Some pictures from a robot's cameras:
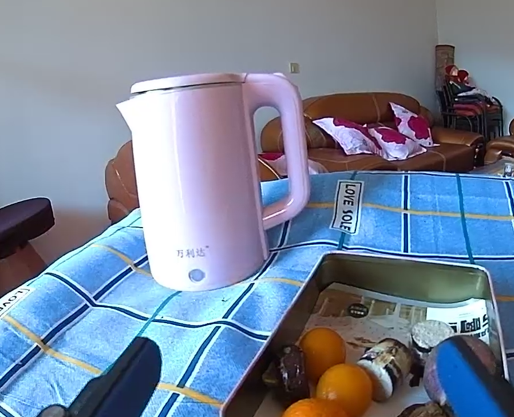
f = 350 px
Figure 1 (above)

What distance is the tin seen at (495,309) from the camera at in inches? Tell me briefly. Its depth is about 7.9 inches.
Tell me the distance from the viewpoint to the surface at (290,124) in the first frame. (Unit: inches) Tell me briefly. It's 14.1 inches away.
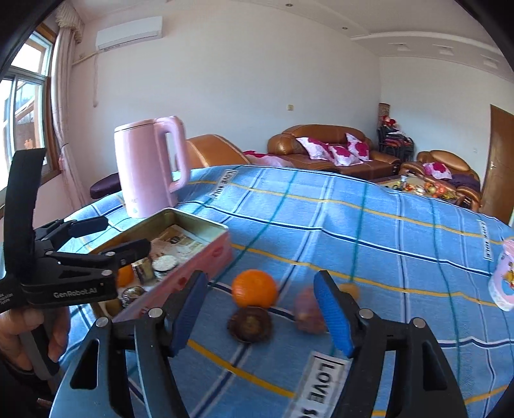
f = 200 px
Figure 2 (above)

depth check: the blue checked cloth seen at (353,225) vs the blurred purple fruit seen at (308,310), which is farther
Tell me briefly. My answer is the blue checked cloth.
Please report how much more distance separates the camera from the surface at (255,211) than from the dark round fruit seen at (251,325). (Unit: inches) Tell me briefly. 8.6 inches behind.
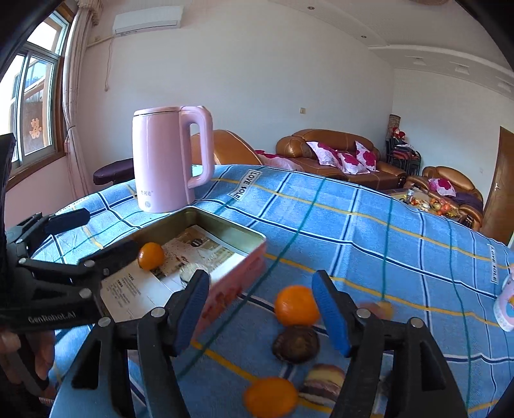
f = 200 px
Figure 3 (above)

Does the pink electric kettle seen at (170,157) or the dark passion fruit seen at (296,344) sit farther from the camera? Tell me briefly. The farther one is the pink electric kettle.
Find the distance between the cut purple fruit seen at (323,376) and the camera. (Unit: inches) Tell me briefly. Close to 4.2 inches.
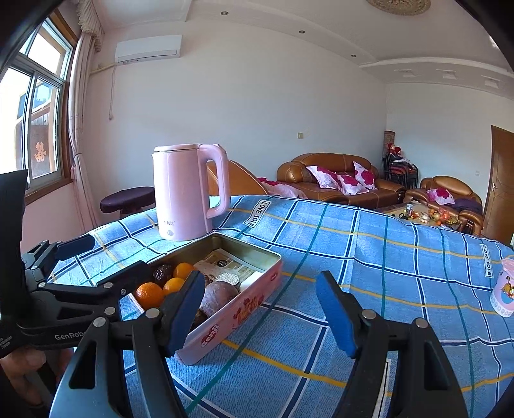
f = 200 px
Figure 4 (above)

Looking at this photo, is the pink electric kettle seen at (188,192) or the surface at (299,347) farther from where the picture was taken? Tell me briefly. That's the pink electric kettle seen at (188,192).
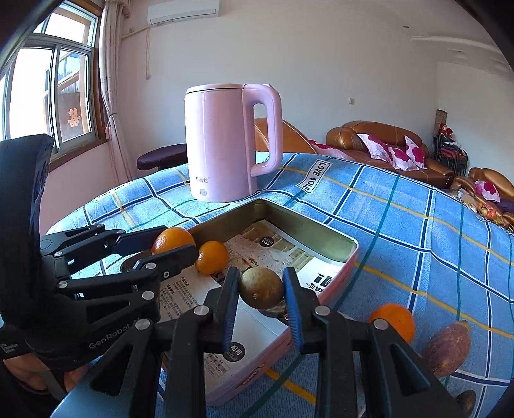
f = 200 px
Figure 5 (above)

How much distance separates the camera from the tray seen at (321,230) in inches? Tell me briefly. 8.4 inches.
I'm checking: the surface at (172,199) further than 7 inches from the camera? Yep
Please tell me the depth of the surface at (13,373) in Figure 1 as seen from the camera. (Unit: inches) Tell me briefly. The surface at (13,373) in Figure 1 sits about 8.8 inches away.
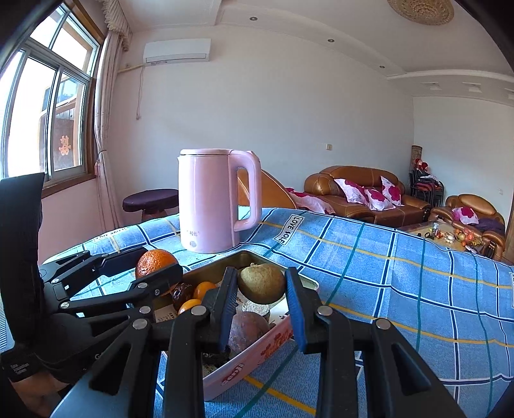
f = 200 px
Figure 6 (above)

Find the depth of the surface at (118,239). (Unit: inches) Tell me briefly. The depth is 14.5 inches.
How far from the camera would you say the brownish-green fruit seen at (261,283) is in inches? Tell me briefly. Estimated at 4.2 inches.
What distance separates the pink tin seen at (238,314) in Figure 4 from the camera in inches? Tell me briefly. 8.4 inches, roughly.
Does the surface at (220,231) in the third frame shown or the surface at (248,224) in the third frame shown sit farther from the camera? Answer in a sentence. The more distant is the surface at (248,224) in the third frame shown.
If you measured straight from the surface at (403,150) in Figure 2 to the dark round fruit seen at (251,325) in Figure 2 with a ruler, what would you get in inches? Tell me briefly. Roughly 155.6 inches in a straight line.
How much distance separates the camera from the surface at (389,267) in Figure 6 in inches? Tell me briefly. I'd say 12.3 inches.
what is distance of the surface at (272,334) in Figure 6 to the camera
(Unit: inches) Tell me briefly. 6.8 inches or so.
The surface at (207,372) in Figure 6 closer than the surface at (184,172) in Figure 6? Yep
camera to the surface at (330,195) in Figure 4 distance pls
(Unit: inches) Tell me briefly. Maybe 79.9 inches.
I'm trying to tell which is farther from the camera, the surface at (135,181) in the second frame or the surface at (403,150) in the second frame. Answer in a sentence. The surface at (403,150) in the second frame is the farther one.
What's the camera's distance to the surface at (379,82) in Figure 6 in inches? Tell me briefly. Looks like 97.2 inches.
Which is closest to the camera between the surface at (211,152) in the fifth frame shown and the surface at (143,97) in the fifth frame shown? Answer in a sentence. The nearer one is the surface at (211,152) in the fifth frame shown.
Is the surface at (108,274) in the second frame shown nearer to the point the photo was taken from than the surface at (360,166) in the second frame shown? Yep
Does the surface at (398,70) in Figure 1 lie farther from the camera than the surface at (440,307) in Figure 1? Yep
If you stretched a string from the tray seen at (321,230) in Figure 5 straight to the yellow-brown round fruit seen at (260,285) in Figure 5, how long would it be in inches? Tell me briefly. Approximately 5.3 inches.
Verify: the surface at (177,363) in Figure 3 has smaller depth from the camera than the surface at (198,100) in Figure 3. Yep
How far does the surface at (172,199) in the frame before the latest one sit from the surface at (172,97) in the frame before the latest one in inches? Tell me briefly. I'd say 79.2 inches.
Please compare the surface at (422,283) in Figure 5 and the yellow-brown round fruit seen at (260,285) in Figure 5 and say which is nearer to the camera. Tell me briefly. The yellow-brown round fruit seen at (260,285) in Figure 5.
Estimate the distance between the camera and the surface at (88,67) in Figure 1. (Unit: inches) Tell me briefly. Around 73.5 inches.
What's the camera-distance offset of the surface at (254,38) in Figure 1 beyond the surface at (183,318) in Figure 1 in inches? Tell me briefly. I'd say 84.9 inches.
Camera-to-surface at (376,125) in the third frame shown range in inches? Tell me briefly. That's 121.5 inches.
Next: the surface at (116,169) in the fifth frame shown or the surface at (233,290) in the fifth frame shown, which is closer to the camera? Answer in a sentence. Pretty sure it's the surface at (233,290) in the fifth frame shown.
